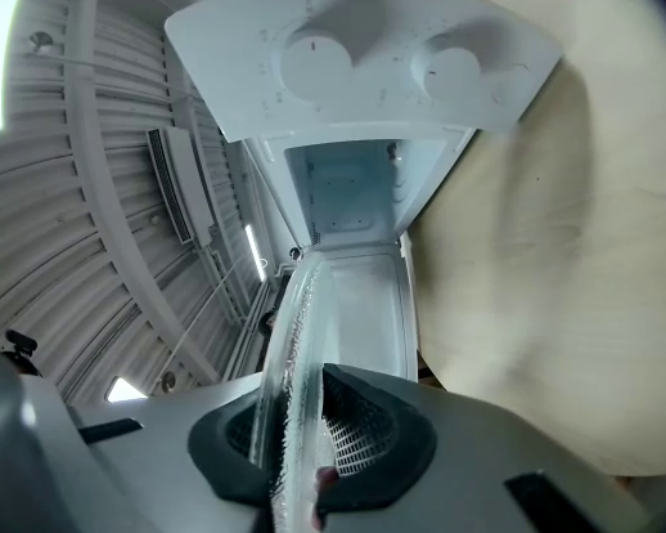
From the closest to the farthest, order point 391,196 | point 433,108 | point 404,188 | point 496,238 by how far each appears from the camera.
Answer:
point 433,108 → point 496,238 → point 404,188 → point 391,196

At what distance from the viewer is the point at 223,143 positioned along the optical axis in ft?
10.542

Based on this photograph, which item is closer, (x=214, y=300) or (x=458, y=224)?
(x=458, y=224)

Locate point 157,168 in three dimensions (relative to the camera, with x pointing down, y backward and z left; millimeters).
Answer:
(-1127, -1547, 1936)

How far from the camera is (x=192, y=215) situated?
2.082m

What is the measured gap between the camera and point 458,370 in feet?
0.858

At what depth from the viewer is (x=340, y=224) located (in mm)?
480

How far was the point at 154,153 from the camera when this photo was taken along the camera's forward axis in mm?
1461

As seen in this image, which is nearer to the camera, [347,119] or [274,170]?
[347,119]

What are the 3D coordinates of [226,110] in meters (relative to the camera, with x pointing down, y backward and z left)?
(-0.101, -0.094, 0.066)

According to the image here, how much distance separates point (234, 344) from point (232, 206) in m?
2.834

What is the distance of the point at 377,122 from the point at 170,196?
259.4 centimetres

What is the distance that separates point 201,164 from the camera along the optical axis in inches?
89.77

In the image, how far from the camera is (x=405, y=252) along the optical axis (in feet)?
1.498

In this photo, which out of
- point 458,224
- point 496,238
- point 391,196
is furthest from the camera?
point 391,196

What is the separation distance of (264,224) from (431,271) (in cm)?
441.5

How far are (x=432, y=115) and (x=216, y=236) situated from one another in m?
3.389

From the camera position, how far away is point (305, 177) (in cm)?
46.6

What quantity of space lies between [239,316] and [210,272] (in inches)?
43.80

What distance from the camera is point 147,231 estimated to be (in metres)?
1.663

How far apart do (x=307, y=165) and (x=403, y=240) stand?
0.318 metres

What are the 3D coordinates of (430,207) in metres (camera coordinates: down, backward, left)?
(-0.105, -0.326, -0.175)

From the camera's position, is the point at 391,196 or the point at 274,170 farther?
the point at 391,196
